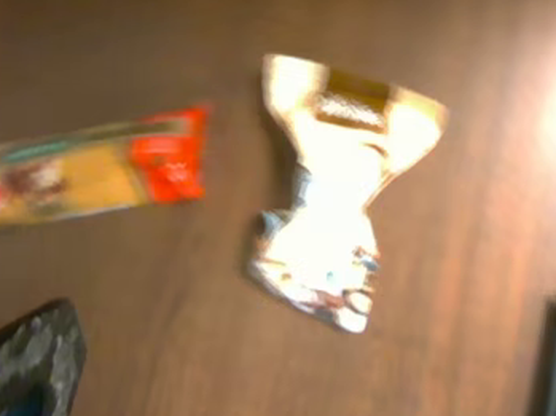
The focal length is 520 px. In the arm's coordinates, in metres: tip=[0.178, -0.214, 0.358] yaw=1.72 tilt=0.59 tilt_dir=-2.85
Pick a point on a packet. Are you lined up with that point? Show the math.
Packet: pixel (364, 126)
Going straight down, the gripper lands at: (397, 239)
Offset right in the picture: about -0.027 m
Offset up in the picture: about 0.096 m
Picture right, in the arm's axes = (cos(yaw), sin(yaw)) = (cos(1.72), sin(1.72)) = (-0.149, 0.989)
Picture up, in the arm's axes = (-sin(yaw), cos(yaw)) = (-0.989, -0.149)
Move = offset right * picture right + offset up * picture up = -0.027 * (-0.149, 0.989) + 0.096 * (-0.989, -0.149) = (-0.091, -0.041) m
Goal = tip + move = (0.178, -0.214) + (-0.091, -0.041) = (0.087, -0.255) m
Distance to move = sqrt((-0.091)^2 + (-0.041)^2) = 0.100 m
Lined up (within 0.02 m)? 0.100 >= 0.02, so no
